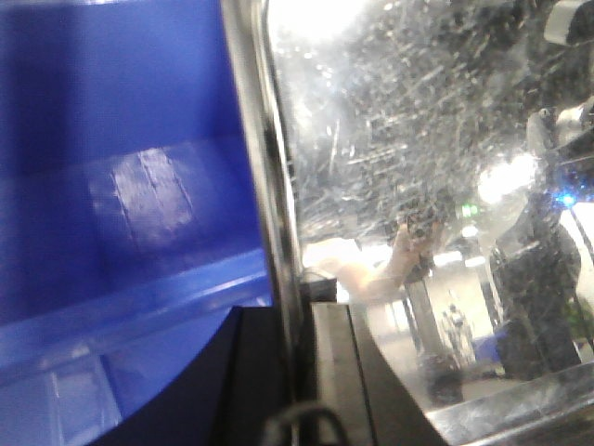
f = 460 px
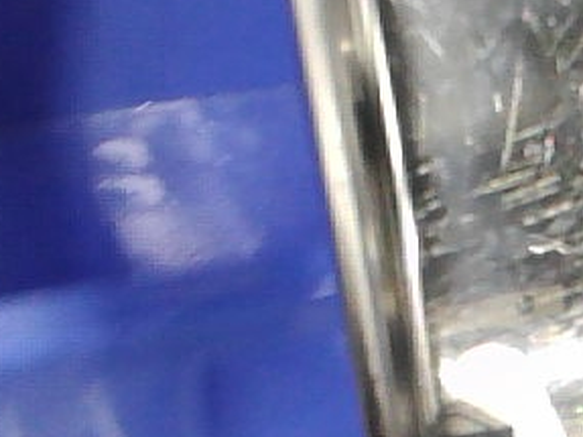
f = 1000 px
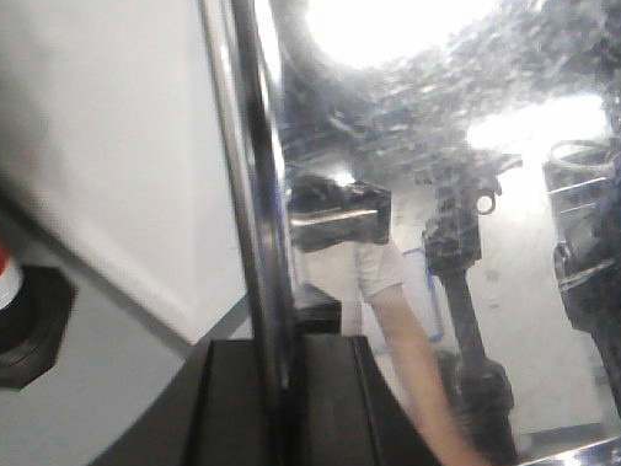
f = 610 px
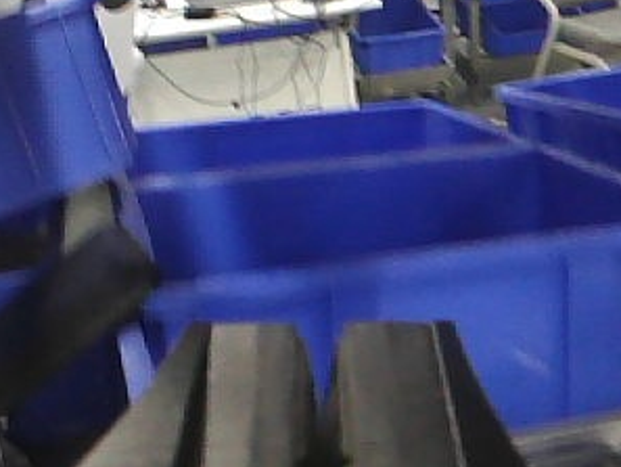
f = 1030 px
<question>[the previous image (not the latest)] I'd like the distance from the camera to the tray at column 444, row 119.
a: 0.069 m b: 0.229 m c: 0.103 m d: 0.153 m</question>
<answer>d</answer>
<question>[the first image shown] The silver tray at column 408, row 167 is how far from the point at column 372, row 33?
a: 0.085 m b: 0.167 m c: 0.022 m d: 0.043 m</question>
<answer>d</answer>
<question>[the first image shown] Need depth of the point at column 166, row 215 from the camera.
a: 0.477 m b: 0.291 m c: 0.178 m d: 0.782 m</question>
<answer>a</answer>
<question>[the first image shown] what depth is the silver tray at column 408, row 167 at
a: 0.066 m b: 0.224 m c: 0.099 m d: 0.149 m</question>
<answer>d</answer>
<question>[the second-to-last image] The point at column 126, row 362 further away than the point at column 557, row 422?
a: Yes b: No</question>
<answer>a</answer>
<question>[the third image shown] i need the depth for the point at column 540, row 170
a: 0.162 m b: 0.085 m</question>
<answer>a</answer>
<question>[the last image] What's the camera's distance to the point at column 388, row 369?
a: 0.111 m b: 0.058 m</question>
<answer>a</answer>
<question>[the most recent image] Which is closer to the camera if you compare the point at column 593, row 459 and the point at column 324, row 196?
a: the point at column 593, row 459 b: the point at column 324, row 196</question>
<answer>a</answer>
